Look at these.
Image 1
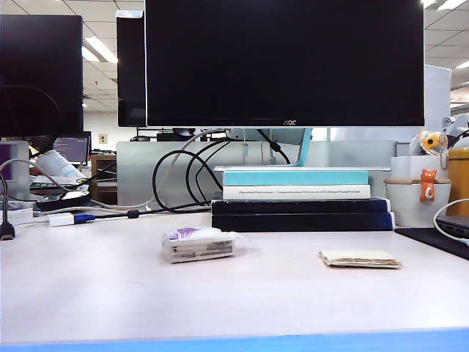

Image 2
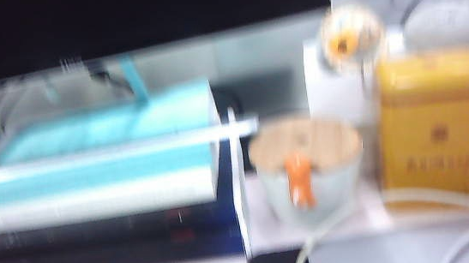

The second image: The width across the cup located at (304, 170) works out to nine centimetres.
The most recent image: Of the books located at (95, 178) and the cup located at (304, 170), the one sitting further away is the books.
